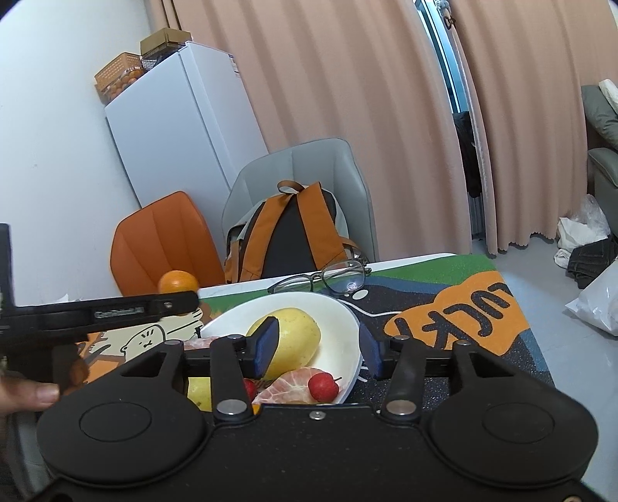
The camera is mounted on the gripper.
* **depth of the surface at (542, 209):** 1260 millimeters
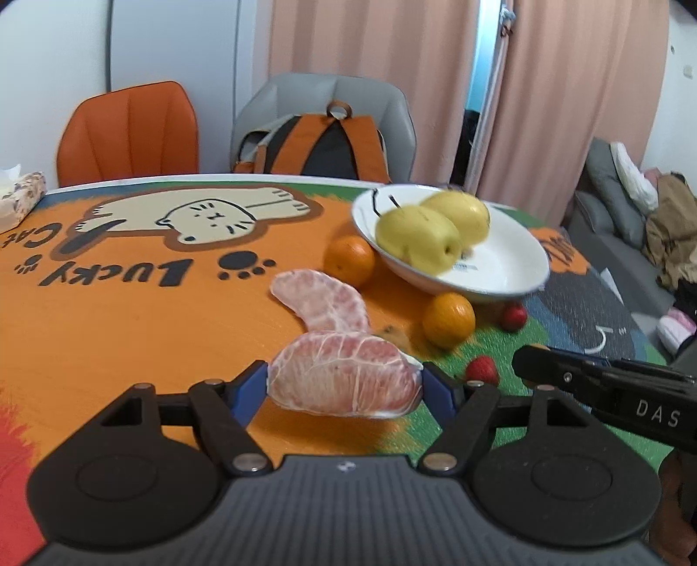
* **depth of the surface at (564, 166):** 1476 millimeters
